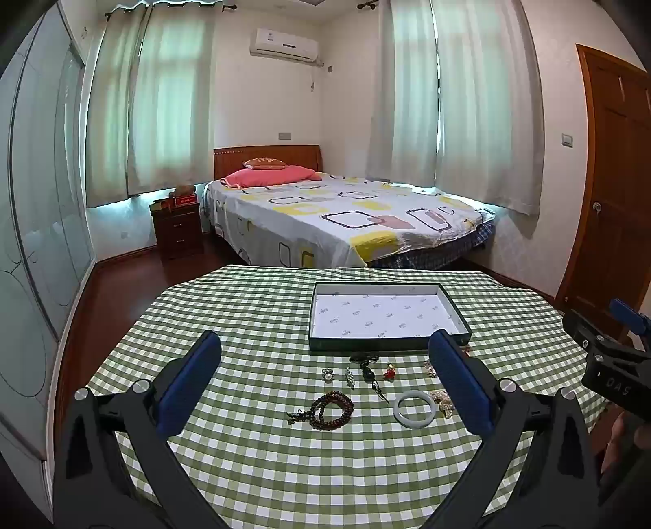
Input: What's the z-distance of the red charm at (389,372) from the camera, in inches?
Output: 15.4 inches
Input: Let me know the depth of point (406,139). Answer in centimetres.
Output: 193.4 centimetres
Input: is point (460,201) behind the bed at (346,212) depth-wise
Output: yes
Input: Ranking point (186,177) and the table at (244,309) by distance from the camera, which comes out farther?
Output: point (186,177)
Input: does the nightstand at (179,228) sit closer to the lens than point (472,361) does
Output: no
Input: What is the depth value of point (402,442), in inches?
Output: 10.7 inches
